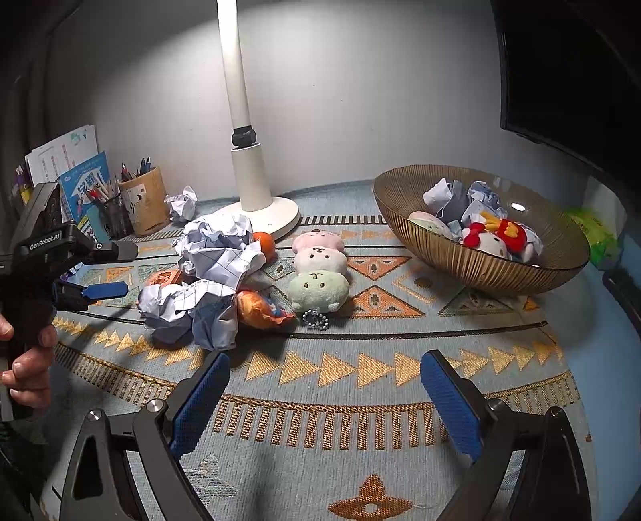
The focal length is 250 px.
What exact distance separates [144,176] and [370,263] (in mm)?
422

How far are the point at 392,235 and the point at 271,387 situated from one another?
0.233m

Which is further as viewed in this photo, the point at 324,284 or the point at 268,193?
the point at 268,193

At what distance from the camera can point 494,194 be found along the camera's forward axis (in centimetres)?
27.2

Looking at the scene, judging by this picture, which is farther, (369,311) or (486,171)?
(486,171)

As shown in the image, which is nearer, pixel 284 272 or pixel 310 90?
pixel 284 272

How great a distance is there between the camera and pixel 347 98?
305mm

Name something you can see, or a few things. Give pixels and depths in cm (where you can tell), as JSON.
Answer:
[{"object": "orange", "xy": [265, 243]}, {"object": "mat", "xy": [360, 401], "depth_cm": 14.8}]

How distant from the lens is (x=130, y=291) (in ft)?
0.854

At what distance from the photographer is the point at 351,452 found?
12.2 centimetres

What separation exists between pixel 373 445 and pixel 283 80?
461 millimetres

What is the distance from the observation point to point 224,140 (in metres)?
0.359

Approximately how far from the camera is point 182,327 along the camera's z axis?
0.629 ft

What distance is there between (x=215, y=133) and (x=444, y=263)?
42.1 centimetres

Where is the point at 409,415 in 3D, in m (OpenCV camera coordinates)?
(0.055, 0.084, 0.136)

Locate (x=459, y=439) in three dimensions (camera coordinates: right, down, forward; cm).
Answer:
(4.8, 5.4, 6.4)

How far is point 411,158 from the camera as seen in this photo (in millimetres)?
358

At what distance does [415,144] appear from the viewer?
1.118 ft
